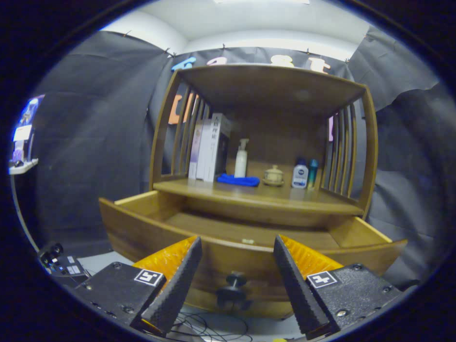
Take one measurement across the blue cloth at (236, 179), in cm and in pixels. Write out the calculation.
True size ≈ 14.0 cm
Edge pixels: (217, 178), (258, 182)
Size in the image = √((258 − 217)² + (182 − 178)²) = 41 px
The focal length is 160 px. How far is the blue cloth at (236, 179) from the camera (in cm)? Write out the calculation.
Depth = focal length × true size / size in the image = 160 × 14.0 / 41 = 54.6 cm
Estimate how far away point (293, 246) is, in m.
0.12
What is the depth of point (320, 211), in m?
0.29
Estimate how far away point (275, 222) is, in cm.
44.9
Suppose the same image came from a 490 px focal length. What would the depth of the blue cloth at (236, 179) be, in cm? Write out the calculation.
Depth = focal length × true size / size in the image = 490 × 14.0 / 41 = 167.3 cm
